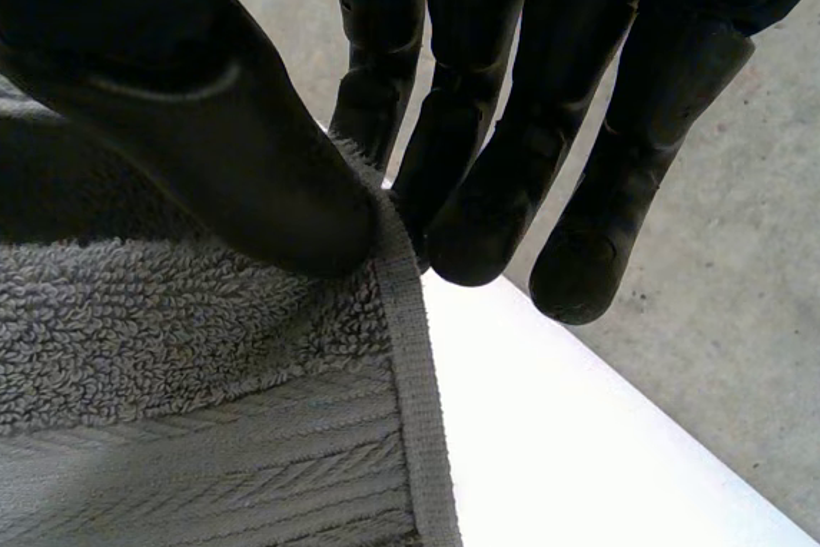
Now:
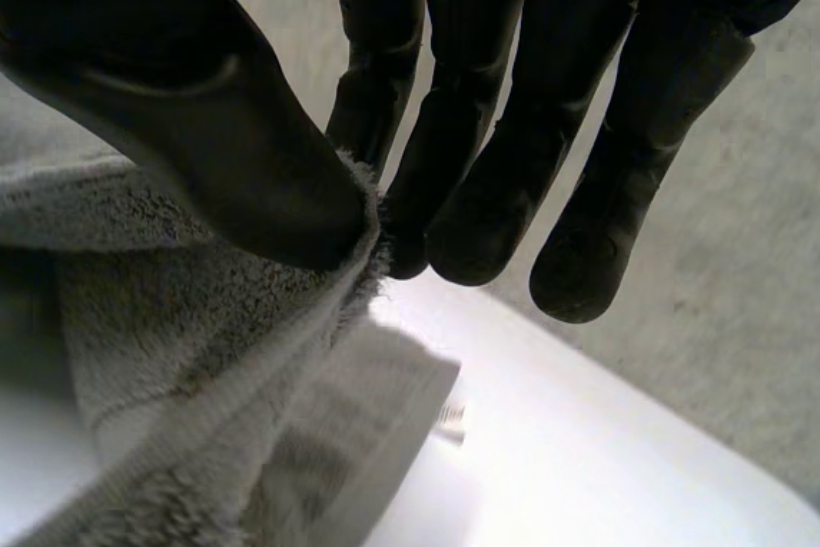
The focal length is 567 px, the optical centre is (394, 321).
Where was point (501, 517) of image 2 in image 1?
out of view
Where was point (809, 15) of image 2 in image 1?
out of view
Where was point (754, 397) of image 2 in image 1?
out of view
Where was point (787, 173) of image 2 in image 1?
out of view
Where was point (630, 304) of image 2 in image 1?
[779, 402]
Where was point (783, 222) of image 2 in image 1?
out of view
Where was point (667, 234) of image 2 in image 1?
out of view
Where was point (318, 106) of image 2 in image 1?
hidden
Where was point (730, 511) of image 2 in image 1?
out of view
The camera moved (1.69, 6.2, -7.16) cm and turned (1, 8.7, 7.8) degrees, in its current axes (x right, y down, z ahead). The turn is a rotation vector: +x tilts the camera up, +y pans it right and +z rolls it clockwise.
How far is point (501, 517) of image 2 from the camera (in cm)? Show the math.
Same point in image 1: out of view, so can't triangulate
Estimated depth ≈ 35.2 cm
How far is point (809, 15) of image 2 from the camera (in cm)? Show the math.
Same point in image 1: out of view, so can't triangulate
Estimated depth ≈ 53.5 cm
